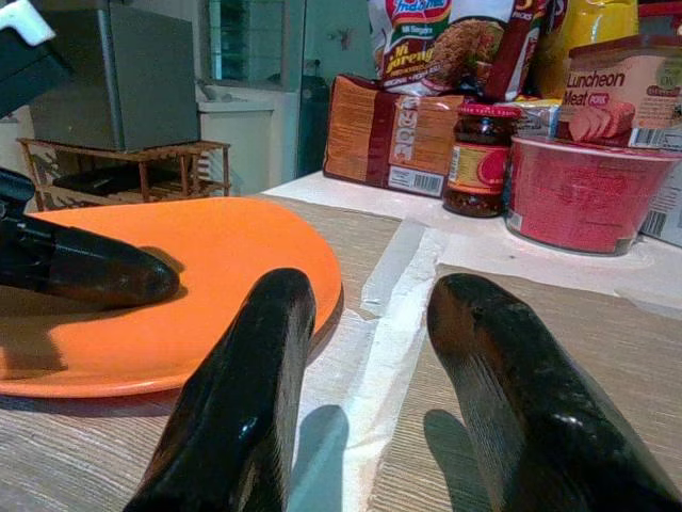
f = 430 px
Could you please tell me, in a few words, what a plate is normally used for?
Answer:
Serving or holding food
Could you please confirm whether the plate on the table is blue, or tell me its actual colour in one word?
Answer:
Orange
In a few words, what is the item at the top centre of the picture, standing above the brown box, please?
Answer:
A packet of instant noodles
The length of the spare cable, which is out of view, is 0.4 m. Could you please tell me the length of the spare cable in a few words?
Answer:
0.4 m
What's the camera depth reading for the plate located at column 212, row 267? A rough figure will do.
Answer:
10 inches.
